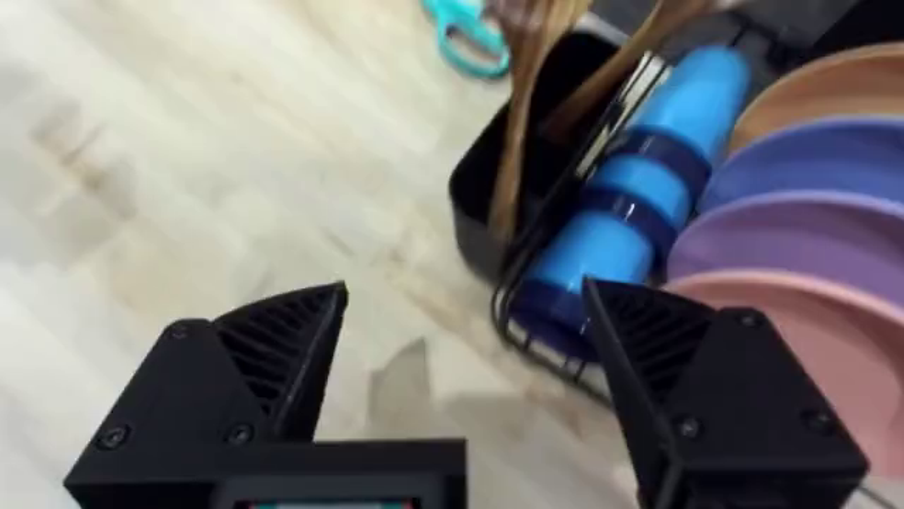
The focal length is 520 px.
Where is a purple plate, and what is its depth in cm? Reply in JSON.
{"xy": [824, 233], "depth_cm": 28.9}
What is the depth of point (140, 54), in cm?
44.6
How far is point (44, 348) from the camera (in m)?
0.373
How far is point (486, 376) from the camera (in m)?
0.387
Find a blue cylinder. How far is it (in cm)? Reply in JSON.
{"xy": [647, 183], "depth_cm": 33.7}
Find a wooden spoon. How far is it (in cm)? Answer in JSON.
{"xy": [534, 20], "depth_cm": 27.2}
